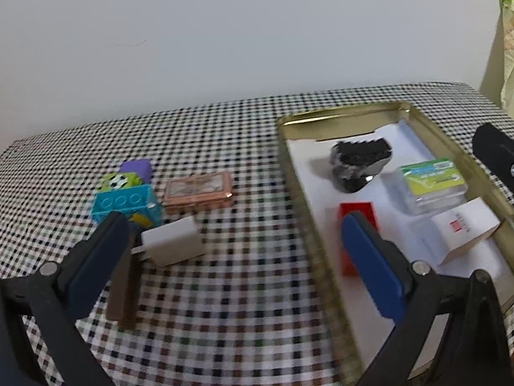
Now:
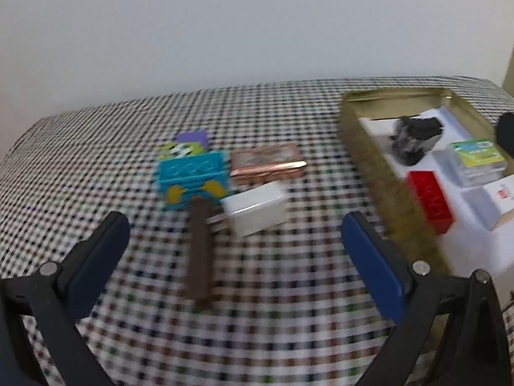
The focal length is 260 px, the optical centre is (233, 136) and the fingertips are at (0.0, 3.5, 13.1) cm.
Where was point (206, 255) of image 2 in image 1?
[127, 283]
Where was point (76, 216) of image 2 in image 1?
[36, 240]
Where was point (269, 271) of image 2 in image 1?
[186, 300]
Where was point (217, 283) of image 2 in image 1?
[140, 307]
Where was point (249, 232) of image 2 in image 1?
[170, 262]
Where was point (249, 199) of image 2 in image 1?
[162, 233]
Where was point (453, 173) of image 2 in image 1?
[401, 200]
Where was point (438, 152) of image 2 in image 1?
[388, 175]
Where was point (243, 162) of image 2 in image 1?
[174, 192]
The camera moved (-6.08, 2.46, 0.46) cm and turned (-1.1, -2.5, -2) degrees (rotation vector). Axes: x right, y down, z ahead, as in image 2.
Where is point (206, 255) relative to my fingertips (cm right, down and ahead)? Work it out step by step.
Match in image 1: (127, 283)
Lens distortion: too large to triangulate
Estimated depth ~ 16.3 cm
Right of the camera ~ -1.9 cm
Down from the camera ~ 8.1 cm
From the fingertips = (right, down, depth) - fingertips = (-1.9, 8.1, 16.3) - (0.0, 3.5, 13.1) = (-1.9, 4.6, 3.2) cm
If I closed now, would that point be between the fingertips? no
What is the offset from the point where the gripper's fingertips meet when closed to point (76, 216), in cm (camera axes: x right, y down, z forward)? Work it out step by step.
Match in image 1: (36, 240)
Lens distortion: too large to triangulate
Estimated depth ~ 23.4 cm
Right of the camera ~ -17.0 cm
Down from the camera ~ 8.7 cm
From the fingertips = (right, down, depth) - fingertips = (-17.0, 8.7, 23.4) - (0.0, 3.5, 13.1) = (-17.0, 5.2, 10.3) cm
If I closed now, would that point be between the fingertips? no
